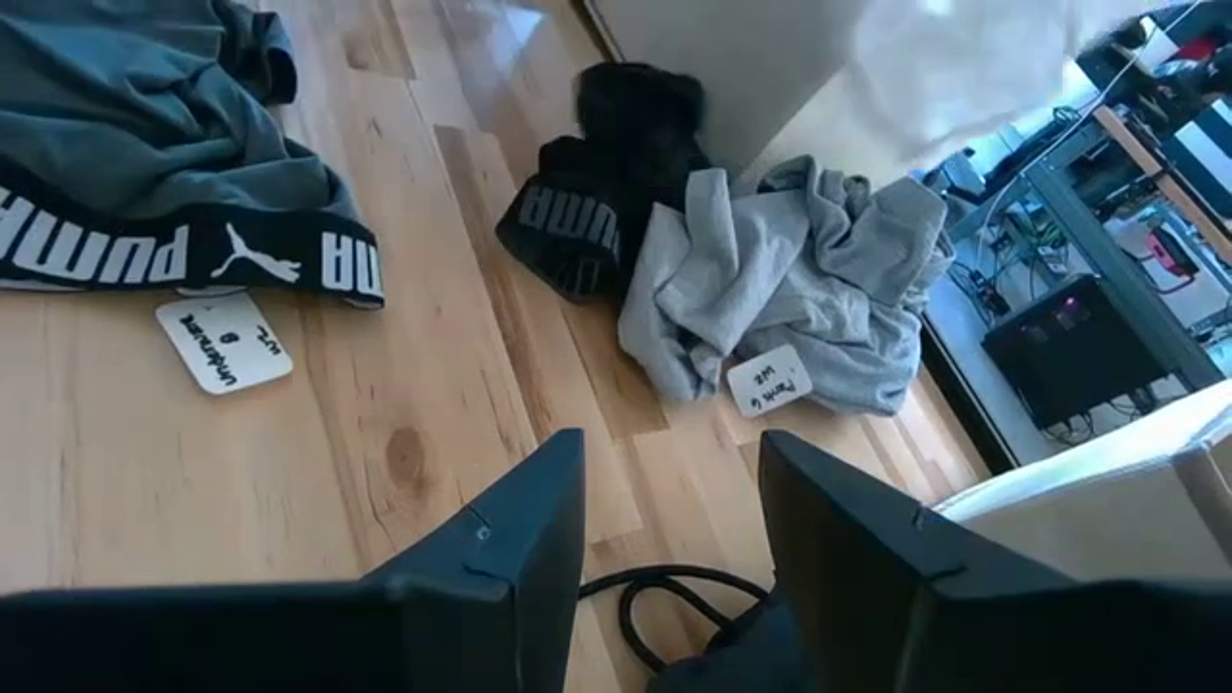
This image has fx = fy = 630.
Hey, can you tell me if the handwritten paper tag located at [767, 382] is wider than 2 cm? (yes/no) Yes
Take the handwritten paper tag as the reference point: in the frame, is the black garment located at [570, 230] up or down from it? Up
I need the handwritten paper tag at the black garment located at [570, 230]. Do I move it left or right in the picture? Left
